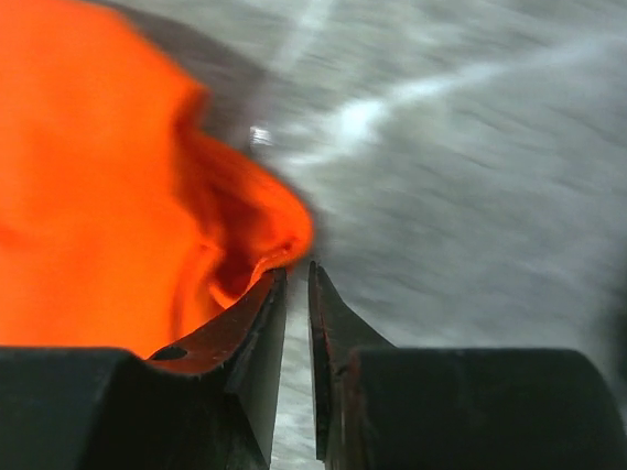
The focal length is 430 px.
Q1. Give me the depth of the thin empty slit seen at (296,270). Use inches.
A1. 6.2 inches, roughly.

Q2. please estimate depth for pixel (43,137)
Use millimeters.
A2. Its depth is about 133 millimeters.

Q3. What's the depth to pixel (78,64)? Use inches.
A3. Depth: 4.7 inches.

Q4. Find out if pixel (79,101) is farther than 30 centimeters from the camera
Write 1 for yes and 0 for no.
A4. 0

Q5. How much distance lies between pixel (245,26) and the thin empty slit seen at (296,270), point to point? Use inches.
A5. Just about 3.2 inches.

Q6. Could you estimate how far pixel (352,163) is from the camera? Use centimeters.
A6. 13.3 centimeters or so.

